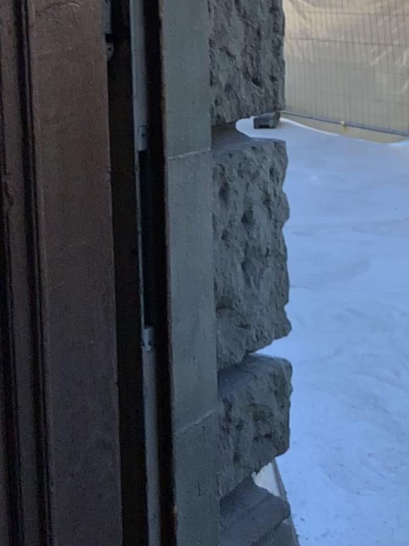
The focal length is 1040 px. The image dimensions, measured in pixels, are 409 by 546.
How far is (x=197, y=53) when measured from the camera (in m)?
1.89

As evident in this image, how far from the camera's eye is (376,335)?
474cm

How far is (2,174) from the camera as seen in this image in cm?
123

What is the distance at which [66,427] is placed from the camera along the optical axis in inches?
54.1

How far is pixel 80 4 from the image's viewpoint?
128 cm

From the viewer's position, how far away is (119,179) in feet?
4.65

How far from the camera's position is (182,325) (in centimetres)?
187

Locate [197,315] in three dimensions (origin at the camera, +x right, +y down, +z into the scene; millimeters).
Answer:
(-13, 76, 1938)

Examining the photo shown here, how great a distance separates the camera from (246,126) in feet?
6.96

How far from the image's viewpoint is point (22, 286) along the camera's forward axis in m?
1.28

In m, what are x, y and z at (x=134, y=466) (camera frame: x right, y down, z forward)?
(-0.10, 0.28, 1.56)
